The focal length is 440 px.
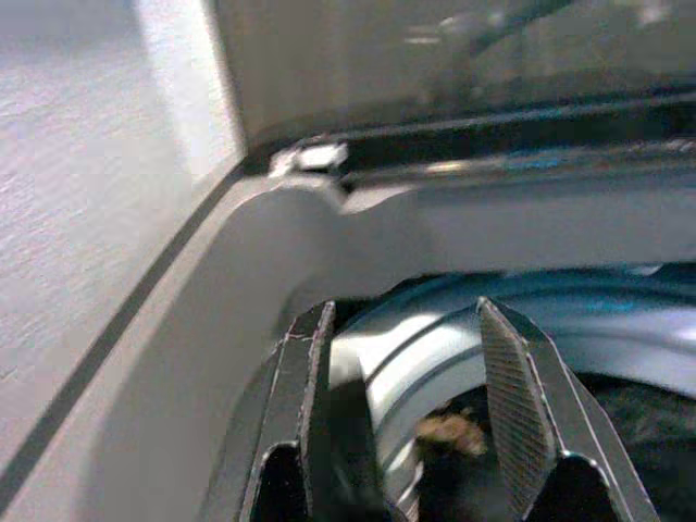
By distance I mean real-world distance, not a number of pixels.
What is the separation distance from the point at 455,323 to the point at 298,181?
8.11 inches

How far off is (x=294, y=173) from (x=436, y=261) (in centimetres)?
10.9

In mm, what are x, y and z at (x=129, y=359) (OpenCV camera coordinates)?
(-77, 34, 152)

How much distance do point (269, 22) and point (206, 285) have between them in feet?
0.533

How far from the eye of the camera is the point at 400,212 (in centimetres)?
26.8

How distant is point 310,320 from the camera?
0.096 meters

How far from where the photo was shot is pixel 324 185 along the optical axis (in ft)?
0.858

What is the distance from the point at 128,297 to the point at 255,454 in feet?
0.477

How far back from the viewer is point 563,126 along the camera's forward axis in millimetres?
243

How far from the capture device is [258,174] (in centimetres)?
27.5

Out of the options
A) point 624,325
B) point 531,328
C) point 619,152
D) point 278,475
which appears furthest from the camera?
point 624,325

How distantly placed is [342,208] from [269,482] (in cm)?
20.9

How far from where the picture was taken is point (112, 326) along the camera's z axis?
0.171 meters

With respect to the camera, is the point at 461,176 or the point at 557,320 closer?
the point at 461,176

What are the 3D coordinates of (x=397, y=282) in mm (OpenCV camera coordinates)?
(32, 15, 305)

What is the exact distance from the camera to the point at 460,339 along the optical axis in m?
0.396

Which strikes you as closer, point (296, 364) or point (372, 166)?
point (296, 364)

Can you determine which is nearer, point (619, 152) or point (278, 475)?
point (278, 475)

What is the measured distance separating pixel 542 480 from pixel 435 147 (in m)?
0.221

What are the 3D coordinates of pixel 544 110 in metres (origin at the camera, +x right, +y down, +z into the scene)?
(0.108, -0.083, 0.245)

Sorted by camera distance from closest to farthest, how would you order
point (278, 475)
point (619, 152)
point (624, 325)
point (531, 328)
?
1. point (278, 475)
2. point (531, 328)
3. point (619, 152)
4. point (624, 325)

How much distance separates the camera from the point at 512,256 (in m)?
0.280

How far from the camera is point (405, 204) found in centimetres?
26.6
